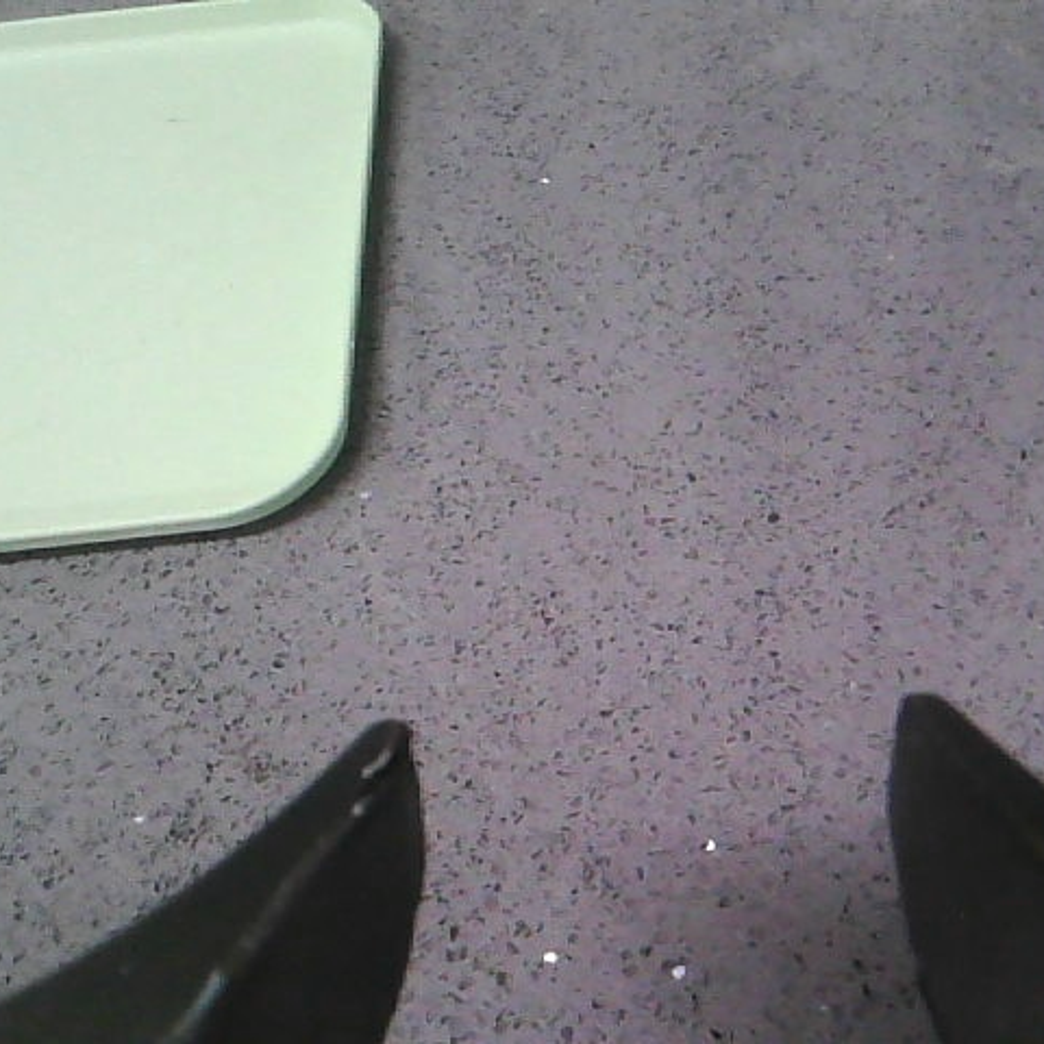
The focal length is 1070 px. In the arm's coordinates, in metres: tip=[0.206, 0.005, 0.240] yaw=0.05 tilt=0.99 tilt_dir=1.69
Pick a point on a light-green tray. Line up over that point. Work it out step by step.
Light-green tray: pixel (164, 162)
Where the gripper would land: (742, 1030)
Offset right in the picture ≈ -0.196 m
Offset up in the picture ≈ 0.297 m
Picture right, in the arm's axes = (cos(yaw), sin(yaw)) = (cos(0.05), sin(0.05)) = (0.999, 0.050)
Picture up, in the arm's axes = (-sin(yaw), cos(yaw)) = (-0.050, 0.999)
Move = offset right × picture right + offset up × picture up = -0.196 × (0.999, 0.050) + 0.297 × (-0.050, 0.999) = (-0.211, 0.287) m
New position = tip + move = (0.206, 0.005) + (-0.211, 0.287) = (-0.005, 0.292) m
Distance to move = √((-0.211)² + 0.287²) = 0.356 m
Lined up before the move (within 0.02 m)? 0.356 ≥ 0.02, so no
